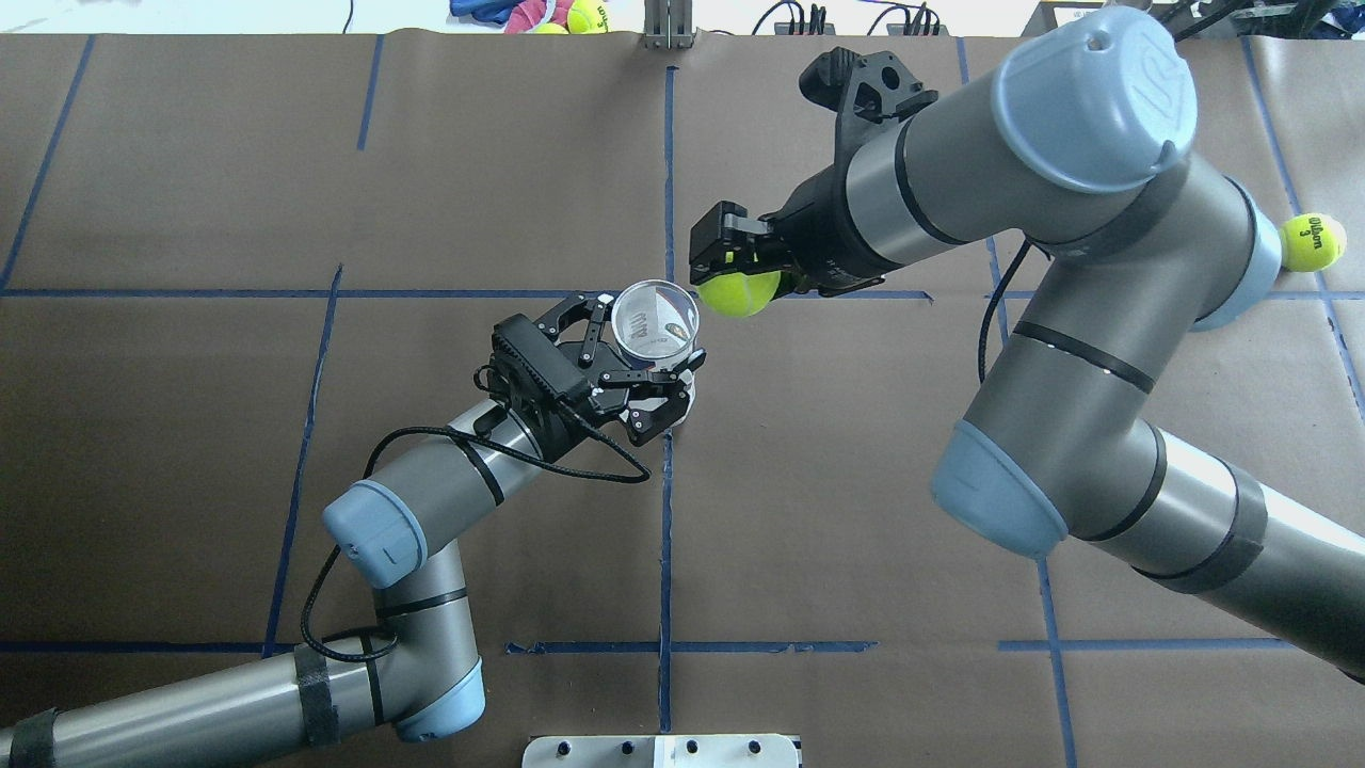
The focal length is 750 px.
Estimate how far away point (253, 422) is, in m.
0.83
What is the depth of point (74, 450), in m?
0.82
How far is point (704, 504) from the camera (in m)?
0.81
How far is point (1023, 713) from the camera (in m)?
0.74
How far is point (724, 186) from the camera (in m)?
0.95
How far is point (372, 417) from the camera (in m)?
0.84
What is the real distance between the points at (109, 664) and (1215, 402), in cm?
121.1
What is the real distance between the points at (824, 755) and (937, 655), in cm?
15.2
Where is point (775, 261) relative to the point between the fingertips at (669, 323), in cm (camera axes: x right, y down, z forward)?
7.6, -2.7, -18.1
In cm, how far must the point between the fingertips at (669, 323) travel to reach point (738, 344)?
20.9
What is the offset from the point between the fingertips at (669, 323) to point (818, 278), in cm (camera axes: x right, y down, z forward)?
9.9, -1.1, -21.2
